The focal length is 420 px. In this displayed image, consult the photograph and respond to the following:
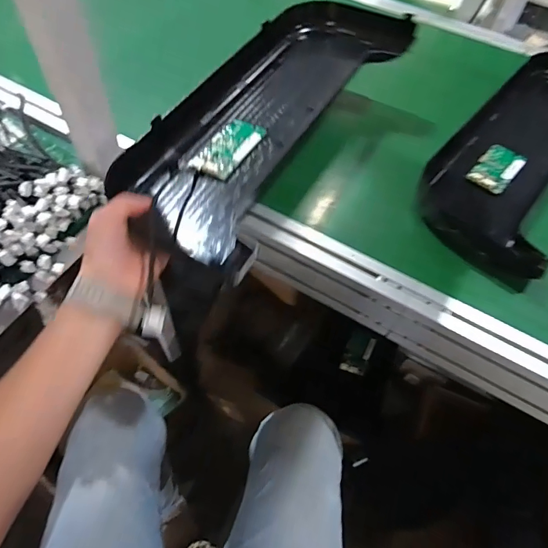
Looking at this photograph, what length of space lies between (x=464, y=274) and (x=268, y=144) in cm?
28.2

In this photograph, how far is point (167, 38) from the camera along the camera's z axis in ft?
4.591

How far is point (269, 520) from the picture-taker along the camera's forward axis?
532mm

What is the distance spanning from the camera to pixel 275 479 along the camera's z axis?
0.559m

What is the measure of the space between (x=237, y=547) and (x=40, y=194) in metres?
0.490

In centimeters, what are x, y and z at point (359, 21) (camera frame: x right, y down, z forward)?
(12.6, -37.4, 62.0)

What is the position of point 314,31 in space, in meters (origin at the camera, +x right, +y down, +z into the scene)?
(0.061, -0.366, 0.633)

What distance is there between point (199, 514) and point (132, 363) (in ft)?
1.408

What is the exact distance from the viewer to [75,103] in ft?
1.490

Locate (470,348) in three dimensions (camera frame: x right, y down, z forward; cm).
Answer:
(21.5, 8.1, 45.9)

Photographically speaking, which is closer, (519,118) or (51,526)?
(51,526)

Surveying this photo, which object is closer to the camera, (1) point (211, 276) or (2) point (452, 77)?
(2) point (452, 77)

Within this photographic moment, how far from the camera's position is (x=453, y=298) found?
49.4 cm

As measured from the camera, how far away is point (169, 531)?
853 mm

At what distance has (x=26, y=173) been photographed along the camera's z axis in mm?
494

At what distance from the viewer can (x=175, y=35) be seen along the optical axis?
140.2 cm

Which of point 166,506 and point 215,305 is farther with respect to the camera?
point 215,305

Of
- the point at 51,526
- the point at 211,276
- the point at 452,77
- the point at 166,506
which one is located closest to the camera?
the point at 51,526

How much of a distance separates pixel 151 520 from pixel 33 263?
13.98 inches

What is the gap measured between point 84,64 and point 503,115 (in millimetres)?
610

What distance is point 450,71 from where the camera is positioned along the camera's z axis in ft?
2.160

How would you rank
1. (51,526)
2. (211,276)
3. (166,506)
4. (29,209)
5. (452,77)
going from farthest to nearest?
1. (211,276)
2. (166,506)
3. (452,77)
4. (51,526)
5. (29,209)

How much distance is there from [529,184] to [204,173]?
453mm
